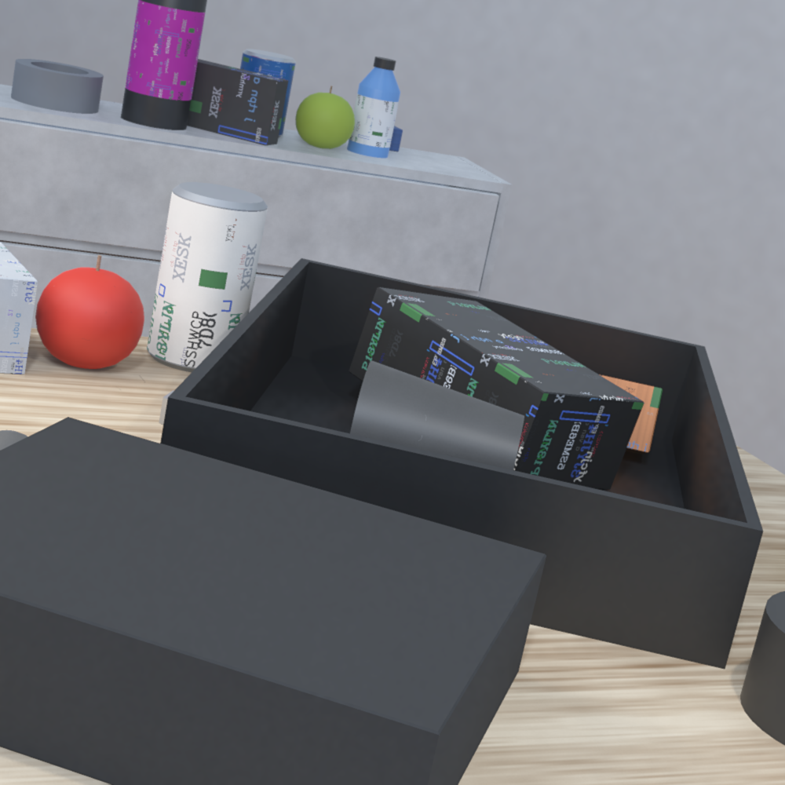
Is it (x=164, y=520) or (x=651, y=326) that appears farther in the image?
(x=651, y=326)

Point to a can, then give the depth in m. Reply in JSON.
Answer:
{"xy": [204, 271], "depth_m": 1.105}

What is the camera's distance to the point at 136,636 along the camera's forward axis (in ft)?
1.921

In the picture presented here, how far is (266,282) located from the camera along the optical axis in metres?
2.218

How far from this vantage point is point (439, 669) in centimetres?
60.8

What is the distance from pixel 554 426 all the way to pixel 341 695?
0.444 metres

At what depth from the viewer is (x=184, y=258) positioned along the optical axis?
1106mm

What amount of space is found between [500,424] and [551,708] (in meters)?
0.216

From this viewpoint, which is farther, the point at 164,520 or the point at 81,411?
the point at 81,411

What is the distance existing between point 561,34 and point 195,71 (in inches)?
55.39

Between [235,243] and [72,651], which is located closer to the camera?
[72,651]

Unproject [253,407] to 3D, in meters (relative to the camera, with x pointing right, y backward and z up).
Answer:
(-0.091, -1.069, -0.010)

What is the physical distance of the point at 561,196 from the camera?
135.71 inches

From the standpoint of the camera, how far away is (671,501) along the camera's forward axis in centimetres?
105.4

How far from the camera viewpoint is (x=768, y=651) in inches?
29.86

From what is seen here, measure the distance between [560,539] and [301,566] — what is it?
0.179 meters

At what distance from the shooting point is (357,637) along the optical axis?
62.1 centimetres

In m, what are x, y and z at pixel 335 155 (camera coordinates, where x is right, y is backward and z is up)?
(-0.078, -2.230, 0.324)
